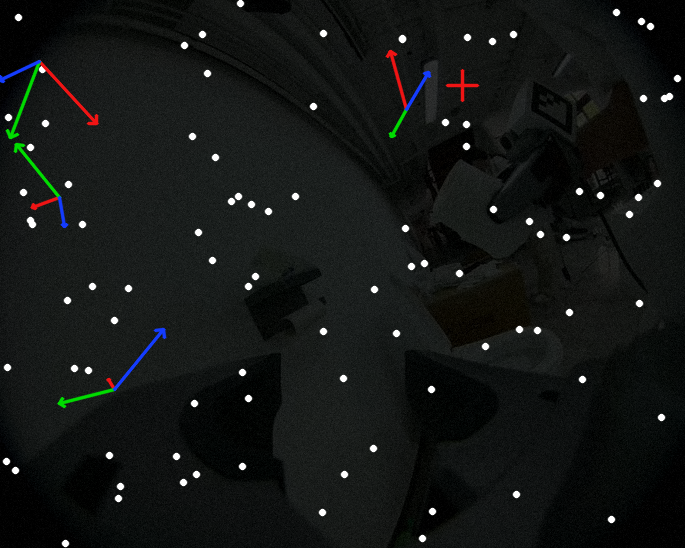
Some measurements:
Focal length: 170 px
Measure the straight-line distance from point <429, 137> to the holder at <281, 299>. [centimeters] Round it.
391 centimetres
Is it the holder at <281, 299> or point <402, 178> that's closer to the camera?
the holder at <281, 299>
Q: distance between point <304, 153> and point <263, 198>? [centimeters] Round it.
66 centimetres
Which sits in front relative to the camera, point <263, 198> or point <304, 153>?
point <263, 198>
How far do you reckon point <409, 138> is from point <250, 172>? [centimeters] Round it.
331 centimetres
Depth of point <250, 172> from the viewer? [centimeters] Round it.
46 centimetres
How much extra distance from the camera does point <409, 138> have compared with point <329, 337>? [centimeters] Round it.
195 centimetres
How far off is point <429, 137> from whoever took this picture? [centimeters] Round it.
248 centimetres
